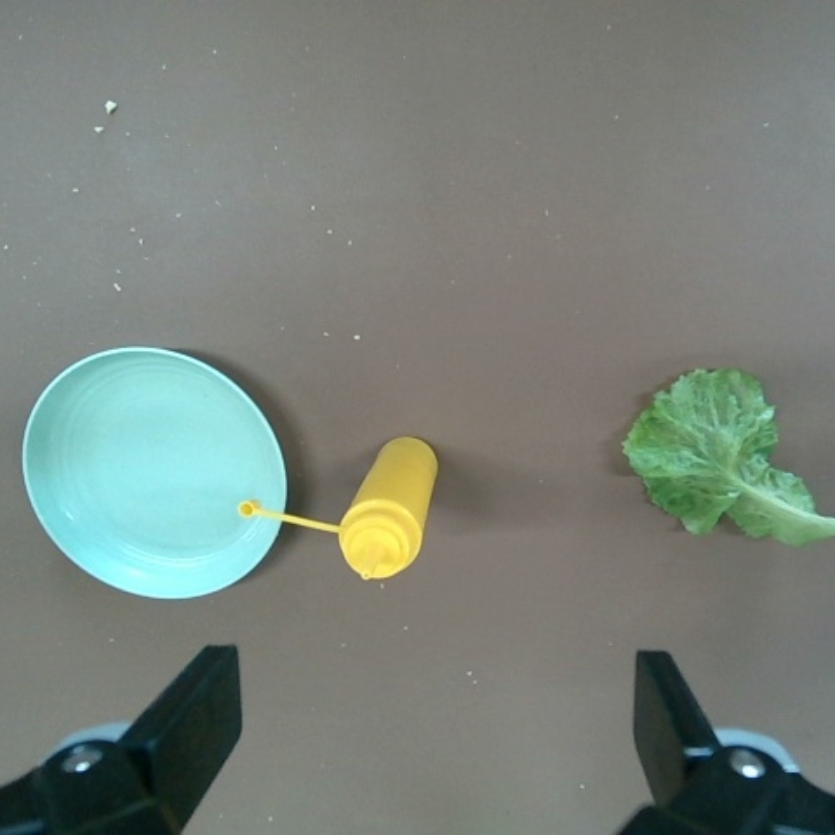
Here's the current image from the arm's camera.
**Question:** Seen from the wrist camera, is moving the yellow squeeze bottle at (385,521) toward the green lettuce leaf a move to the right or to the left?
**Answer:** right

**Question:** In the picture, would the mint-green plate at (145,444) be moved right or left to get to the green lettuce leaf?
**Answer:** right

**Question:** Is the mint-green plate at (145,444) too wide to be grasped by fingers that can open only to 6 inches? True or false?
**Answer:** true

